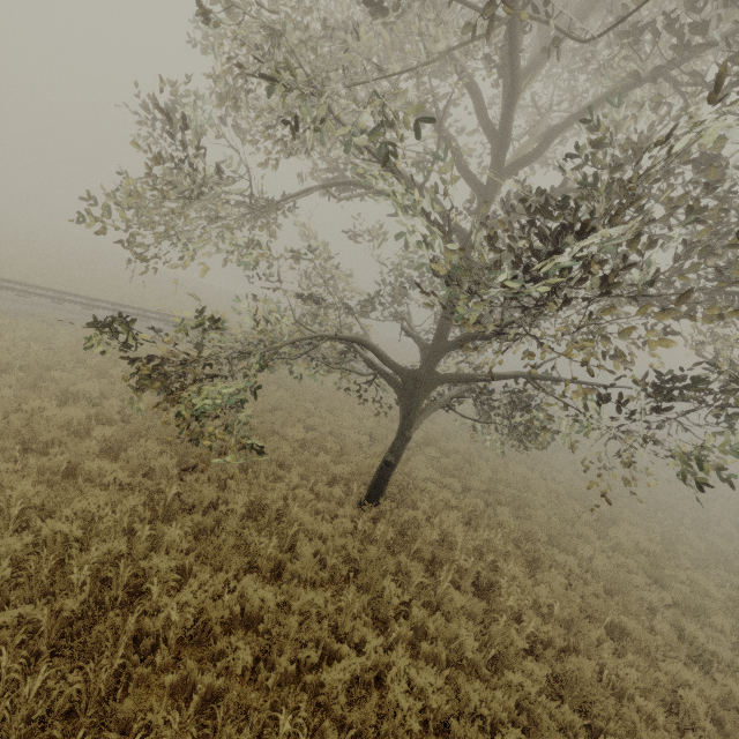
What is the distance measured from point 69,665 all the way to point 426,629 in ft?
16.2

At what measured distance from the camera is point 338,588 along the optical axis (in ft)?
22.1

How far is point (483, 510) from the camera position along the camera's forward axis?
1029 centimetres

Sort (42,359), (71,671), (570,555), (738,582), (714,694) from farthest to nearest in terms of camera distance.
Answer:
(738,582), (42,359), (570,555), (714,694), (71,671)

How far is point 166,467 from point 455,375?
266 inches

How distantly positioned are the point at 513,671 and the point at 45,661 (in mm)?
6545

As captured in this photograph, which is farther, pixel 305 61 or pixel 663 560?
pixel 663 560

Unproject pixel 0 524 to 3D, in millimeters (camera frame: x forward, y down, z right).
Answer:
(5367, 2256, -5359)

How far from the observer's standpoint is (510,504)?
12094 mm

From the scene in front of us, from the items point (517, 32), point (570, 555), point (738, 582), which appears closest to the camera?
point (517, 32)

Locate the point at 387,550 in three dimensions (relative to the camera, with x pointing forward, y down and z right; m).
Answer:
(7.92, 3.87, 0.38)

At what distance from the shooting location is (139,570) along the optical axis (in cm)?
561

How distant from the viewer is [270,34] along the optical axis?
473cm

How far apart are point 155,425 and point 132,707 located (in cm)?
693

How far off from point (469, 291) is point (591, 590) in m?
8.10

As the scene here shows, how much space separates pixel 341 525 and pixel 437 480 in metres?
4.52

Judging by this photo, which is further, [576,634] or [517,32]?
[576,634]

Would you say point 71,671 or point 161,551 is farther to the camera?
point 161,551

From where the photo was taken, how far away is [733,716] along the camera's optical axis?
6.58 metres

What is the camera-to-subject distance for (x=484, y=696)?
209 inches

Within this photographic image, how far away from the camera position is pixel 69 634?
4531mm

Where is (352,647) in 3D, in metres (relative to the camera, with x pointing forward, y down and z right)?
(5.70, 4.28, -0.26)

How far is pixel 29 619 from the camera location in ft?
14.4
